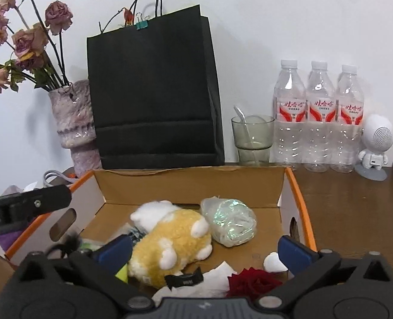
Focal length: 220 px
- Quick one: depth of the brown tabletop located at (369, 207)?
- 28.5 cm
- How far is the crinkly iridescent plastic bag located at (230, 221) from me, looking through this camera?
- 24.6 cm
- How far into the scene is the orange-rimmed cardboard box located at (300, 204), counting from the camera?
- 21.0 cm
- Is the camera closer to the yellow-and-white plush toy located at (168, 246) than to the spot at (77, 140)? Return a boolean.
- true
- Judging from the image, how far is the yellow-and-white plush toy located at (168, 246) from the teal binder clip located at (142, 26)?
- 37.3 cm
